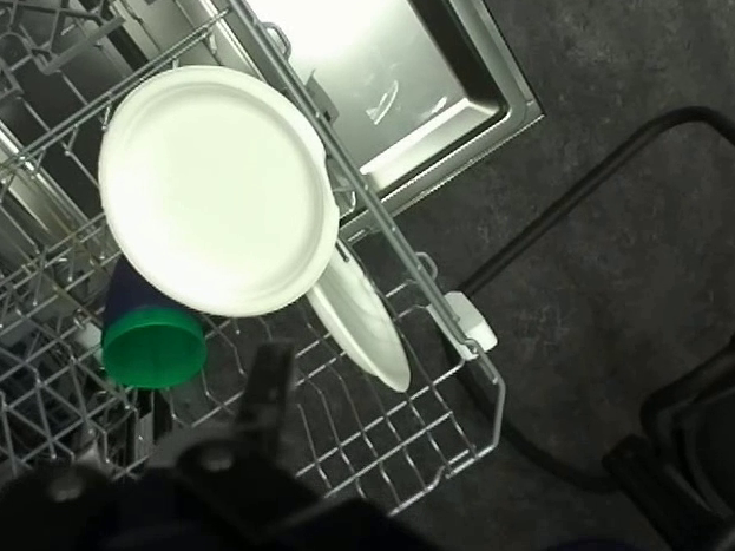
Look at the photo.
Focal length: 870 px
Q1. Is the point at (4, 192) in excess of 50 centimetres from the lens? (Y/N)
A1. Y

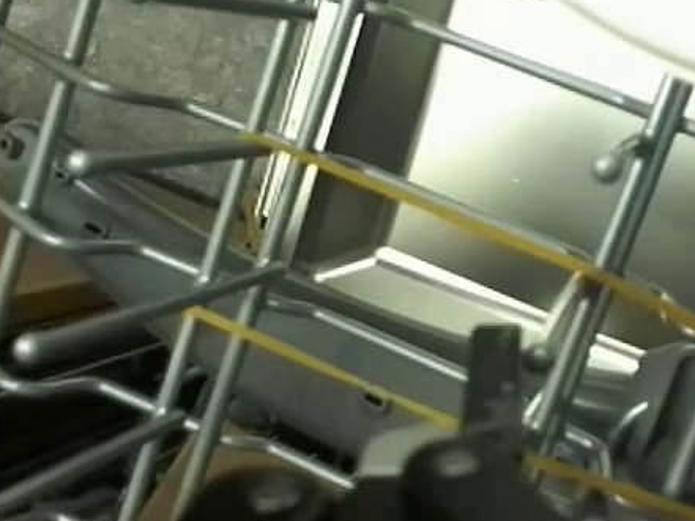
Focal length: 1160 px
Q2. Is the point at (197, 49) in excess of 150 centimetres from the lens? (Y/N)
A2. N

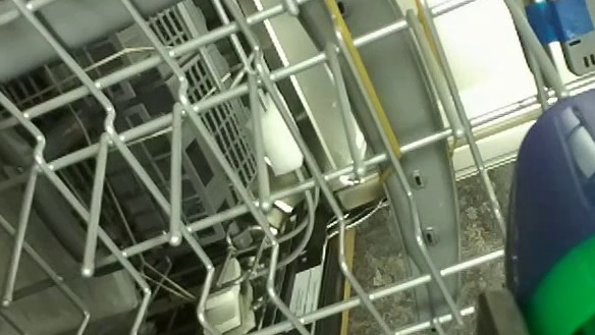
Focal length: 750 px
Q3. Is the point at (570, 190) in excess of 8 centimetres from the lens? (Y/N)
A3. Y

